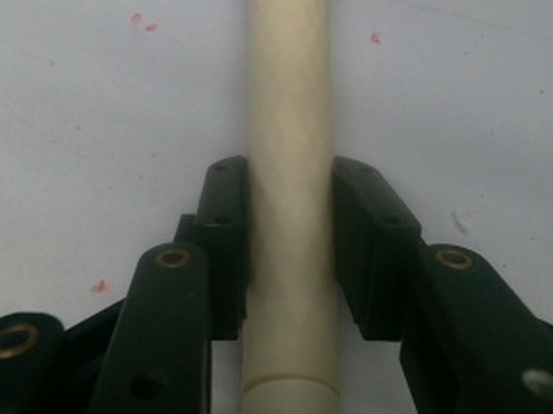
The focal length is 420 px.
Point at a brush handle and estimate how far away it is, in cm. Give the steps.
Location: (289, 124)
Edge pixels: (250, 184), (329, 184)
Size in the image = 329 - 250 = 79 px
Physical size ~ 1.7 cm
Distance = focal length * physical size / size in the image = 420 * 1.7 / 79 = 9.0 cm
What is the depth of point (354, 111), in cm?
12.4
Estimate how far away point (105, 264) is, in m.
0.108
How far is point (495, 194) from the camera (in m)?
0.117
